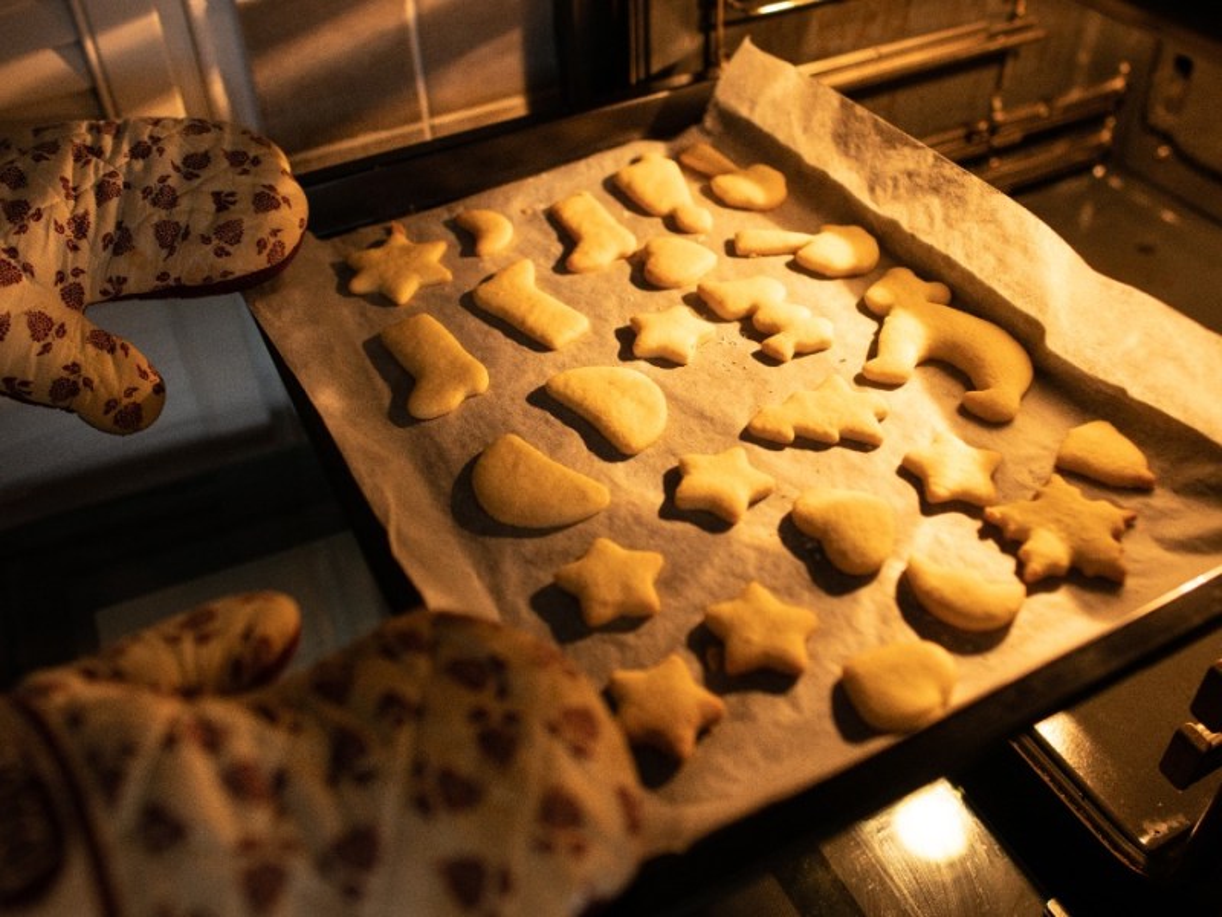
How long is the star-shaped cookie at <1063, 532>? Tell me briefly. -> Roughly 63 mm.
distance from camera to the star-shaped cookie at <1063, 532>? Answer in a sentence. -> The depth is 764 mm.
